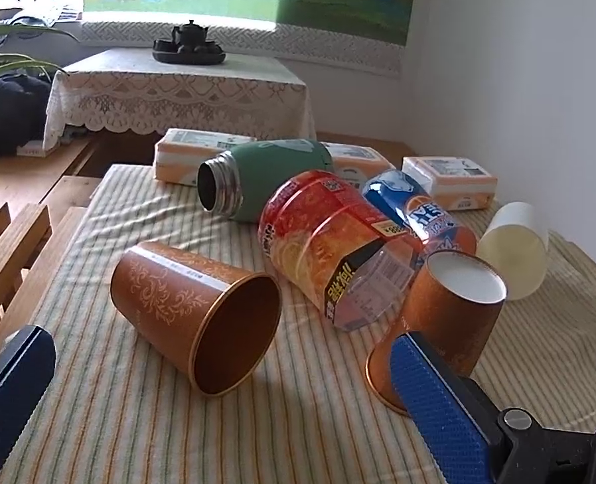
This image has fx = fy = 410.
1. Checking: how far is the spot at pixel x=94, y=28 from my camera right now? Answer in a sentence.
From where the picture was taken, the spot at pixel x=94, y=28 is about 139.1cm away.
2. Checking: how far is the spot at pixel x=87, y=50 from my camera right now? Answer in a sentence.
From where the picture was taken, the spot at pixel x=87, y=50 is about 143.5cm away.
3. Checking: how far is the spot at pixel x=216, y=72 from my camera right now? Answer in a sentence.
From where the picture was taken, the spot at pixel x=216, y=72 is about 105.7cm away.
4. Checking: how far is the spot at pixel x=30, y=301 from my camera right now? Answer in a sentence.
From where the picture was taken, the spot at pixel x=30, y=301 is about 25.5cm away.
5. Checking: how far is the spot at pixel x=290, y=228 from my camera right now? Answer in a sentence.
From where the picture was taken, the spot at pixel x=290, y=228 is about 28.0cm away.
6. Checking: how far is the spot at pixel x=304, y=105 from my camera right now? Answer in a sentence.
From where the picture was taken, the spot at pixel x=304, y=105 is about 107.5cm away.
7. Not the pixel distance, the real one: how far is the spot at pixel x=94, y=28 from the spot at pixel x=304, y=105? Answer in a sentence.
The segment joining the spot at pixel x=94, y=28 and the spot at pixel x=304, y=105 has a length of 105.6cm.
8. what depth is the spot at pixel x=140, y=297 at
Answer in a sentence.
By my estimate, the spot at pixel x=140, y=297 is 21.1cm from the camera.
